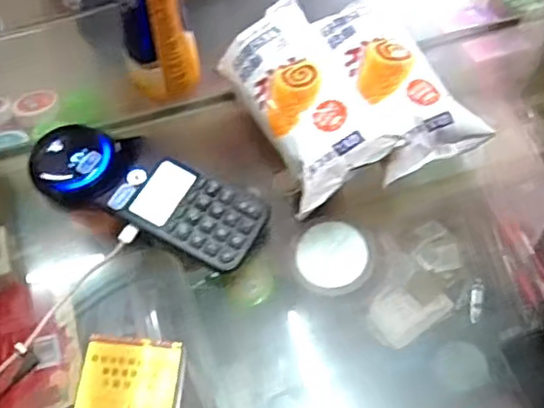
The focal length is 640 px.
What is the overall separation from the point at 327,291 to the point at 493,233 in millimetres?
340

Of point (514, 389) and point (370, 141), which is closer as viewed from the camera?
point (370, 141)

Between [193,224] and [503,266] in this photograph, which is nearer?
[193,224]

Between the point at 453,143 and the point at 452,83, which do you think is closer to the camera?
the point at 453,143

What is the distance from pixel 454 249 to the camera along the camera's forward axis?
768mm

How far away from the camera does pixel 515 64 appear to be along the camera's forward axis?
0.77 m

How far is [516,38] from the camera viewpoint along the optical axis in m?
0.77

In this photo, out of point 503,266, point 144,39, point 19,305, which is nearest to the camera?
point 144,39

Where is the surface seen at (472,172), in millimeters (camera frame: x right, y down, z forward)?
(254, -39, 818)

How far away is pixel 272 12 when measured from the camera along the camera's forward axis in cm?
60.3

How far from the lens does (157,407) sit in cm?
35.4

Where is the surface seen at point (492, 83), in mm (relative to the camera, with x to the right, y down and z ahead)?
(268, -147, 793)

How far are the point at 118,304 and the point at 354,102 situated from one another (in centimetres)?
31.2

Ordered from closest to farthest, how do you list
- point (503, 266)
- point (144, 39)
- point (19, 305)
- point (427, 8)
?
point (144, 39) → point (19, 305) → point (503, 266) → point (427, 8)

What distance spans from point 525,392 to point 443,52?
1.452 ft

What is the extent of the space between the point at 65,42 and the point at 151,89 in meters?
0.45

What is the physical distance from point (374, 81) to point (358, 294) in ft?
0.92

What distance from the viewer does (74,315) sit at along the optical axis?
1.982 ft

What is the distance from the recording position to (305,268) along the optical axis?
554 millimetres

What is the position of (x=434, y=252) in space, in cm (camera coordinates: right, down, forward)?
(19.6, 5.8, 77.3)

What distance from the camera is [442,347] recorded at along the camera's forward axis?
84.8 centimetres

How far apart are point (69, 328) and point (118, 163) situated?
0.17 meters

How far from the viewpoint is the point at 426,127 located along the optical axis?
1.774 ft
